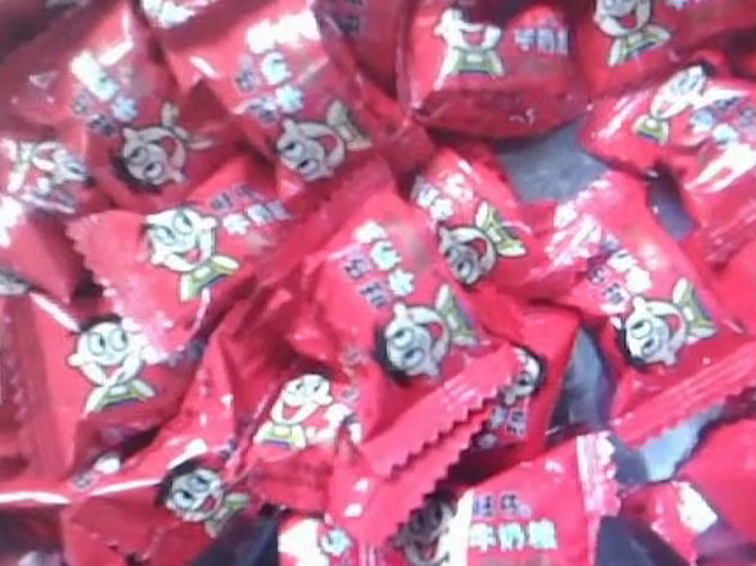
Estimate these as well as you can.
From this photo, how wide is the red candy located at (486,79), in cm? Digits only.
1.9
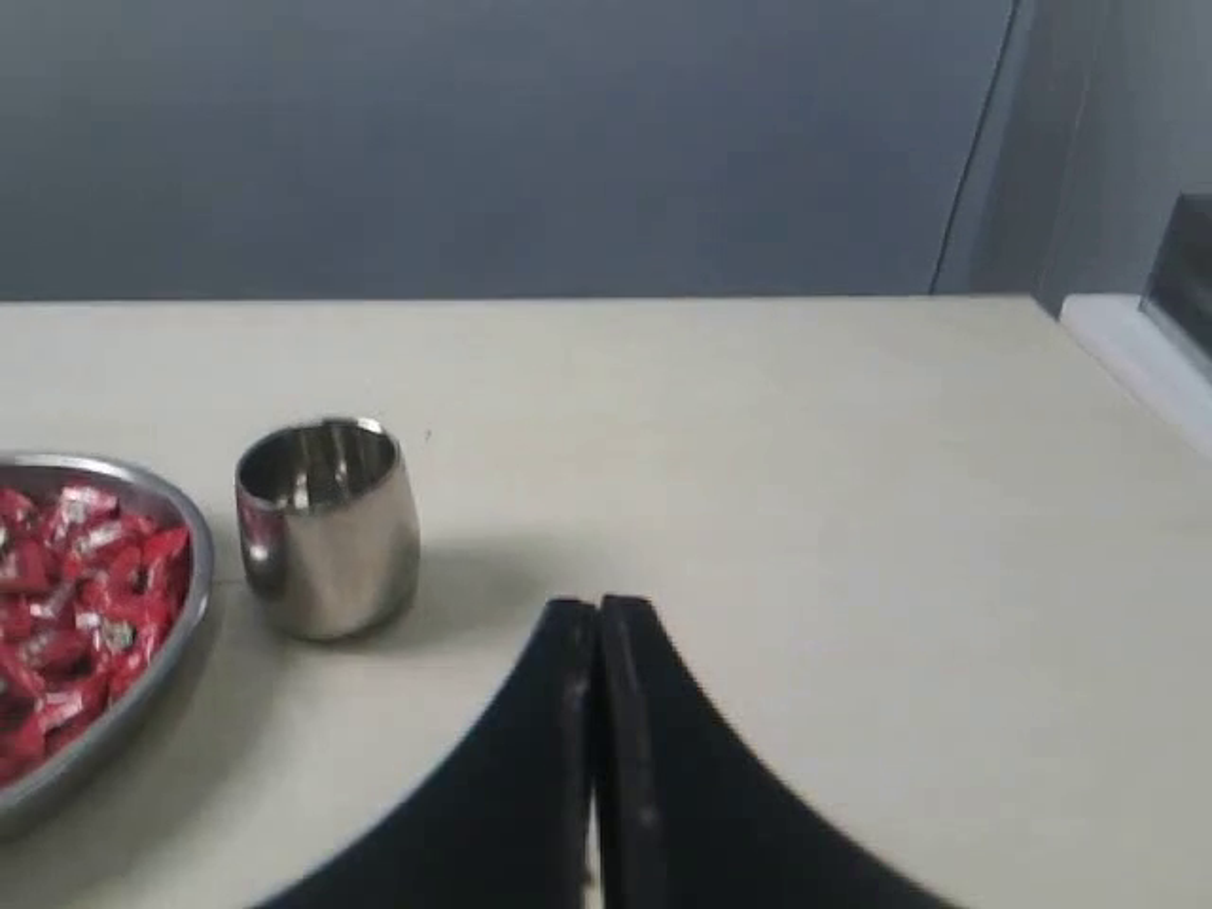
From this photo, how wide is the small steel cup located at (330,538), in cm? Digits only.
7.2
